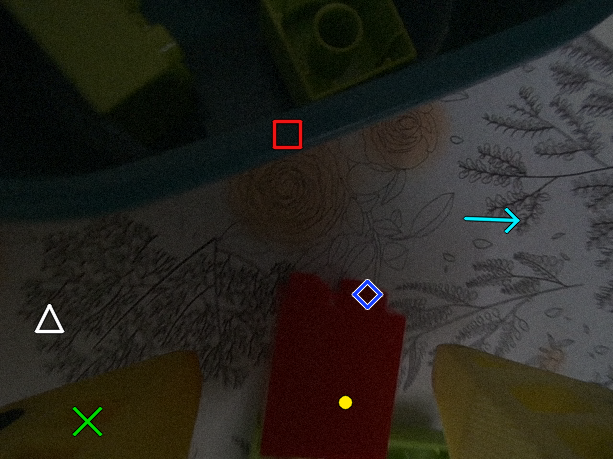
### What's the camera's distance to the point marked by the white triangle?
111 millimeters

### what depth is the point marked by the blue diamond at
98 millimeters

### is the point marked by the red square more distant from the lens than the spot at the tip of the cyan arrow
nope

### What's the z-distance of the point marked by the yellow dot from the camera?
91 millimeters

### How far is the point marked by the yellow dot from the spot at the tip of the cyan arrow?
88 millimeters

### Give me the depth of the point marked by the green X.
72 millimeters

